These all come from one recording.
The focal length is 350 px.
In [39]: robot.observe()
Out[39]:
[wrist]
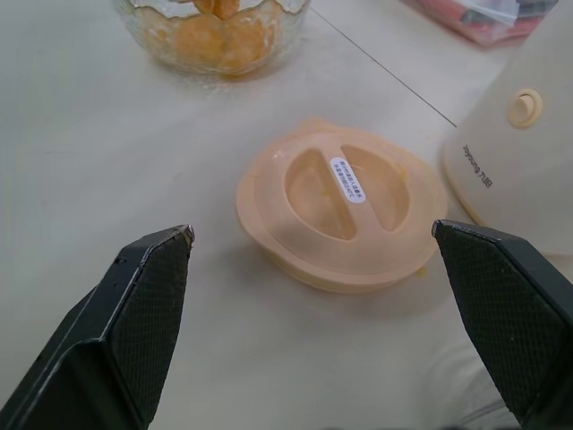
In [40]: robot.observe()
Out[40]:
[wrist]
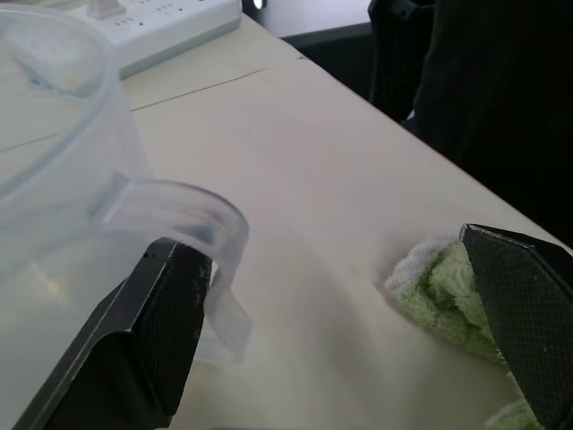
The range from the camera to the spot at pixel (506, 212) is 0.18 m.
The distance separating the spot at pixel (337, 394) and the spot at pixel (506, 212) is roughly 0.13 m.
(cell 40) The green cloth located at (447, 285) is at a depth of 0.12 m.
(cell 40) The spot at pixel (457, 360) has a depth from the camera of 0.13 m.
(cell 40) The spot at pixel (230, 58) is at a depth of 0.31 m.
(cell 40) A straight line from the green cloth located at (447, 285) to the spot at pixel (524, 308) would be 0.05 m long.
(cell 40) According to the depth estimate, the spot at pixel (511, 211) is 0.19 m from the camera.
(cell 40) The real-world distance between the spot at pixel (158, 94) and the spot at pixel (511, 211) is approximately 0.24 m.
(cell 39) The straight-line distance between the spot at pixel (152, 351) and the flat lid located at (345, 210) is 0.17 m.
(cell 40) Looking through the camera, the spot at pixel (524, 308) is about 0.07 m away.
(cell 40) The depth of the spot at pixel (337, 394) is 0.12 m.
